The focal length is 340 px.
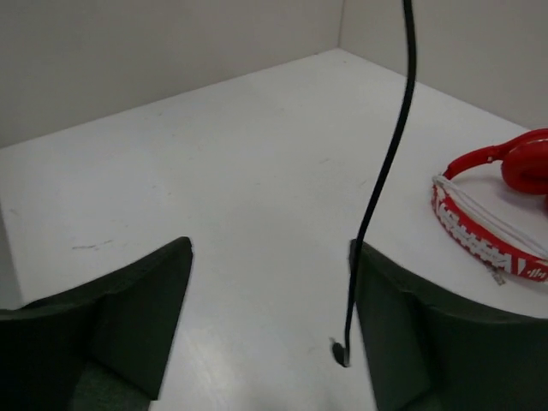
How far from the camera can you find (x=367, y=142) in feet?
1.631

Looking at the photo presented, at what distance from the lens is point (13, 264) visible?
1.115ft

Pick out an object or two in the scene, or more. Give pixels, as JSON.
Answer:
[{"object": "thin dark cable", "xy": [390, 163]}]

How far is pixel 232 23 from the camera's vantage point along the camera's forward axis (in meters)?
0.590

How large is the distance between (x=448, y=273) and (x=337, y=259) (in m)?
0.110

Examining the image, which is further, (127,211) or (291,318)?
(127,211)

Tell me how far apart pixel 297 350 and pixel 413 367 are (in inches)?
8.63

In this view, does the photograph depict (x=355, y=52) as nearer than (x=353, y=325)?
No

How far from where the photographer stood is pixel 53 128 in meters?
0.507

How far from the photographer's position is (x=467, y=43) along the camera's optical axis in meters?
0.547

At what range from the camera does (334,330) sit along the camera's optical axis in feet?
0.951

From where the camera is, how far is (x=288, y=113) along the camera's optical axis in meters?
0.557

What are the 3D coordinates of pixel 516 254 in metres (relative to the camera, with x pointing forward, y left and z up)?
(0.313, -0.221, -0.049)

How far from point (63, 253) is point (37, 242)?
38 mm

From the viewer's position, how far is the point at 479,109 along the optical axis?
57.4 cm

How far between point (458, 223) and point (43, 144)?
0.563 m

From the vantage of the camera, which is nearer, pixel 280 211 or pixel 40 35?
pixel 280 211

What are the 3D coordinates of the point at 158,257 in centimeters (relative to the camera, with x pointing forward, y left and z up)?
(11.5, 4.2, -1.9)
